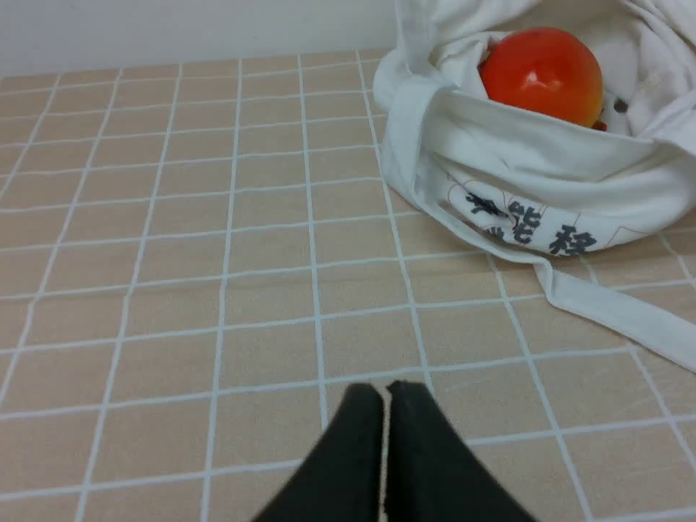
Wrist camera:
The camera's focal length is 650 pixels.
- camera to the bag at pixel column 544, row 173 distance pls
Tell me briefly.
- It's roughly 317 millimetres from the lens.
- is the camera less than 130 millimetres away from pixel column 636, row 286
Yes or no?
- no
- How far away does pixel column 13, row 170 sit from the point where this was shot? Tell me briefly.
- About 442 millimetres from the camera.
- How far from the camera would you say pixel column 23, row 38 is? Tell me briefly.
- Roughly 534 millimetres.
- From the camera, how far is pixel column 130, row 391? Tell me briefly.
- 299 millimetres, roughly.
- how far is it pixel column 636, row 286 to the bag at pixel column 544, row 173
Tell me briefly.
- I get 77 millimetres.
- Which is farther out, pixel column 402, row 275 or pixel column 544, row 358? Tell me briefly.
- That's pixel column 402, row 275.
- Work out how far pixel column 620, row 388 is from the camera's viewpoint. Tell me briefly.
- It's roughly 284 millimetres from the lens.
